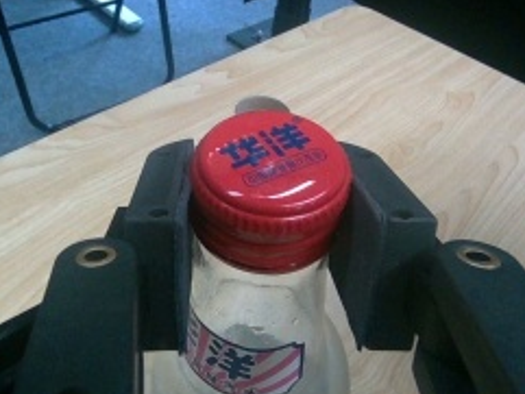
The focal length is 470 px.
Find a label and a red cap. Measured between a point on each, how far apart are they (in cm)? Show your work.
Label: pixel (251, 375), depth ≈ 9.6 cm
Red cap: pixel (269, 166), depth ≈ 8.8 cm
Gap in the image plane ≈ 4.3 cm
Depth gap = 9.6 − 8.8 = 0.8 cm
Distance = √(gap in the image plane² + depth gap²) = √(4.3² + 0.8²) = 4.4 cm
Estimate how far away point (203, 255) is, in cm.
9.2
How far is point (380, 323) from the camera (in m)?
0.08
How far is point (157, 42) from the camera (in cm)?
157.5
